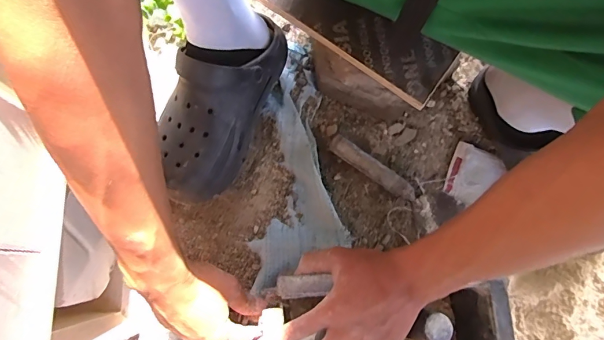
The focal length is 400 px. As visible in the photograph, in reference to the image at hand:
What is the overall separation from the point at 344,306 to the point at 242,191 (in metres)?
0.232

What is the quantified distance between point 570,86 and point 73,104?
0.353 metres

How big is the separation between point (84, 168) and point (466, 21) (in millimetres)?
314

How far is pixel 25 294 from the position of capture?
28.5 cm

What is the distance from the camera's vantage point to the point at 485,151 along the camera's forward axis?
563 millimetres

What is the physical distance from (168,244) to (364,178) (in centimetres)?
31.6

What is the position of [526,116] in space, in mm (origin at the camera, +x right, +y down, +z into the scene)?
(252, -60, 447)

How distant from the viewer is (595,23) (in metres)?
0.264

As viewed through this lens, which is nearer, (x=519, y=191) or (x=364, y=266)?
(x=519, y=191)

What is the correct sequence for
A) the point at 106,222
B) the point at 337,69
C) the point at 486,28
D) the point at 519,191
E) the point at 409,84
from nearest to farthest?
the point at 519,191
the point at 106,222
the point at 486,28
the point at 409,84
the point at 337,69

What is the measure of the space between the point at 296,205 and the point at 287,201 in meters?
0.013

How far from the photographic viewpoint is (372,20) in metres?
0.478

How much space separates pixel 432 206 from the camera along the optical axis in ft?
1.801

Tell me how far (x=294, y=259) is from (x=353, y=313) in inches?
6.50

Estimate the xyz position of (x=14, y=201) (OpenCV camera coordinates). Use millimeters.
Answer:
(-202, 22, 280)

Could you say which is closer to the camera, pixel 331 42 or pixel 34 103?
pixel 34 103

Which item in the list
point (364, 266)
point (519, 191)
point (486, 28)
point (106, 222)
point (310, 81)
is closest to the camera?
point (519, 191)

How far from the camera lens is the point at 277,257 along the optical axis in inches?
20.45

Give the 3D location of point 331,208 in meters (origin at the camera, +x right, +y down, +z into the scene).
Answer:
(0.040, 0.052, 0.539)

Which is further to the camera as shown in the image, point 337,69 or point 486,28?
point 337,69

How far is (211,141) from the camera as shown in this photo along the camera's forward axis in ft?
1.535

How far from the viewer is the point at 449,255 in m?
0.299

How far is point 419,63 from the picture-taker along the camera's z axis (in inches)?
18.29
